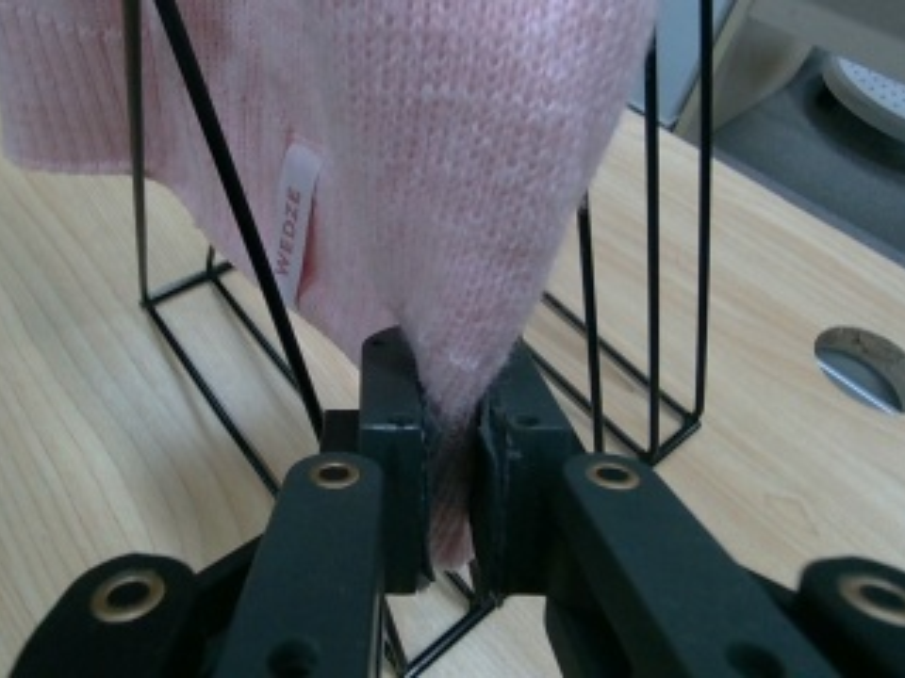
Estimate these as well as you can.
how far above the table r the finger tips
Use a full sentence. To bring its tips level with the table, the hand must descend 4.9 inches.
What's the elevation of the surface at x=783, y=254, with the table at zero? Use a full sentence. Relative to the table, the height of the surface at x=783, y=254 is 0.0 inches.
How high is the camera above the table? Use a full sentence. The lens's height over the table is 8.5 inches.
